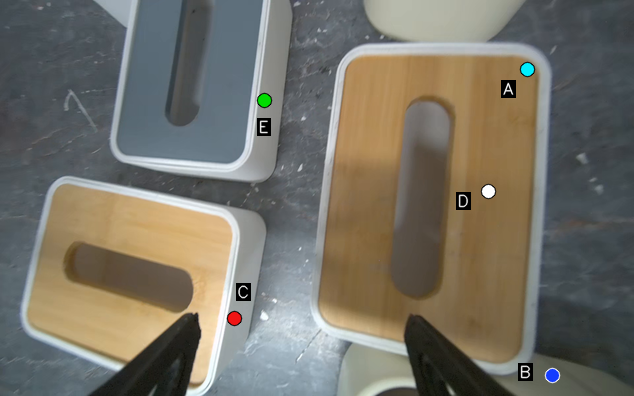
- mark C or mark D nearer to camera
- Mark D
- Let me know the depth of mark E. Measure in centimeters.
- 17.3 centimeters
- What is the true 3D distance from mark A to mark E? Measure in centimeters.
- 17.4 centimeters
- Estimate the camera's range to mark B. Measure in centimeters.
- 13.8 centimeters
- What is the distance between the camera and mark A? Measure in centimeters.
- 13.9 centimeters
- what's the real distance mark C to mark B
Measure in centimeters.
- 21.1 centimeters
